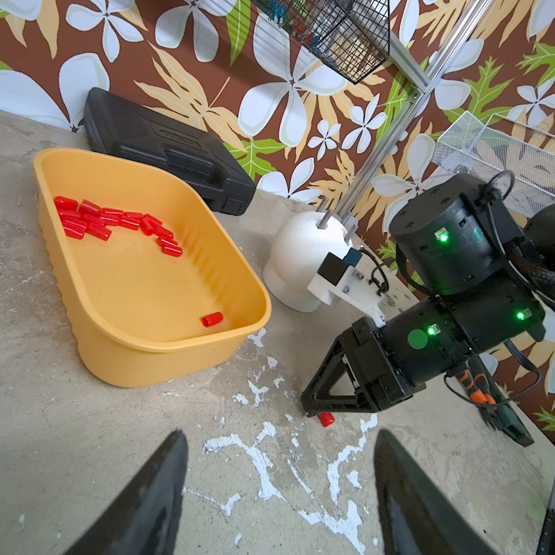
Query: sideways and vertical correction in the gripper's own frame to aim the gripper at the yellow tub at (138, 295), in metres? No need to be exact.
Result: Left 0.14 metres, down 0.07 metres
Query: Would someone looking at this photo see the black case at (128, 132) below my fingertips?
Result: No
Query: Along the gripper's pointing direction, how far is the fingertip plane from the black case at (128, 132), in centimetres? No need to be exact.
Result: Around 39 centimetres
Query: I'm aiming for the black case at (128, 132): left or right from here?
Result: Left
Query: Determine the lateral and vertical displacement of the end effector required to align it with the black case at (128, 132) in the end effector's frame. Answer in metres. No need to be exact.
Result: Left 0.21 metres, up 0.06 metres
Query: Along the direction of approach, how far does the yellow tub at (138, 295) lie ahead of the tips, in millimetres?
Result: Around 200 millimetres
